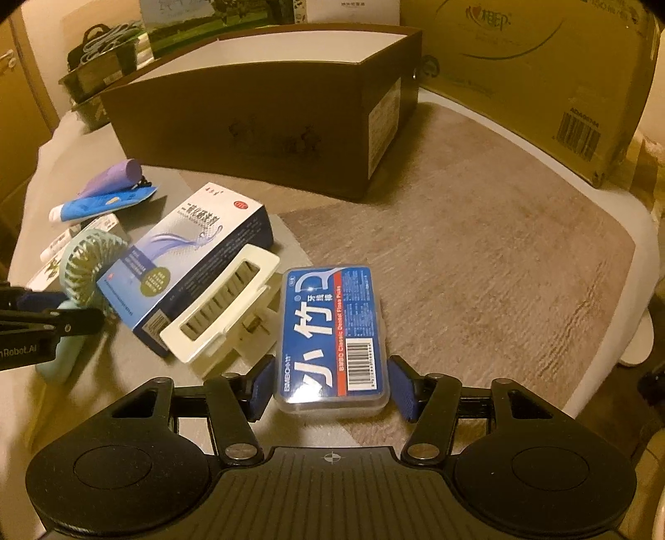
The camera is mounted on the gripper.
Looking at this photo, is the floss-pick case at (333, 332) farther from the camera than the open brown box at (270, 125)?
No
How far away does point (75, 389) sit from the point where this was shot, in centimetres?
The distance between the lens and point (75, 389) is 17 cm.
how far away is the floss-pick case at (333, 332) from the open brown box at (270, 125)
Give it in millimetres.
The distance separating the open brown box at (270, 125) and the floss-pick case at (333, 332) is roughly 177 mm.
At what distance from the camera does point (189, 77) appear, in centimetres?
The depth of point (189, 77) is 20 cm.
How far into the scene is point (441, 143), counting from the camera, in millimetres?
Point (441, 143) appears at a camera distance of 310 mm.
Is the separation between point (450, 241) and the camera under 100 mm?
No
